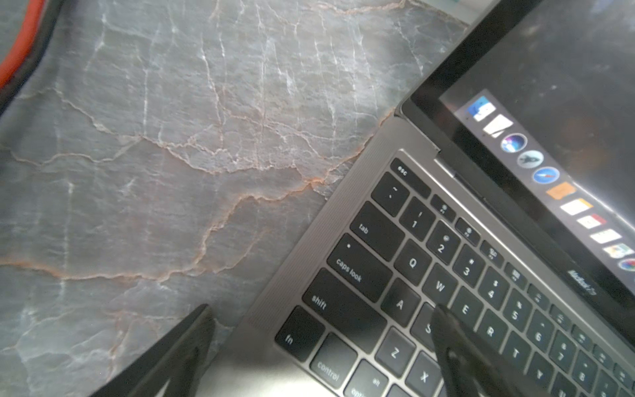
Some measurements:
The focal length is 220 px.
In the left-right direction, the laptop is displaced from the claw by 88 millimetres to the right.
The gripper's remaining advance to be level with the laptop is 43 millimetres.
